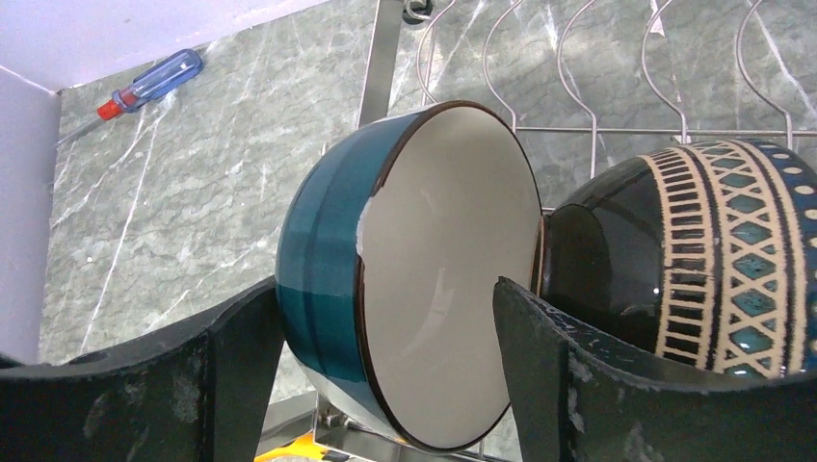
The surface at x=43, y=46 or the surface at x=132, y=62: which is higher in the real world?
the surface at x=43, y=46
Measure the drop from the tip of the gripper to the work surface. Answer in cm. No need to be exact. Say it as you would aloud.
eleven centimetres
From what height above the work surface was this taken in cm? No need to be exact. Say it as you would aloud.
twenty-five centimetres
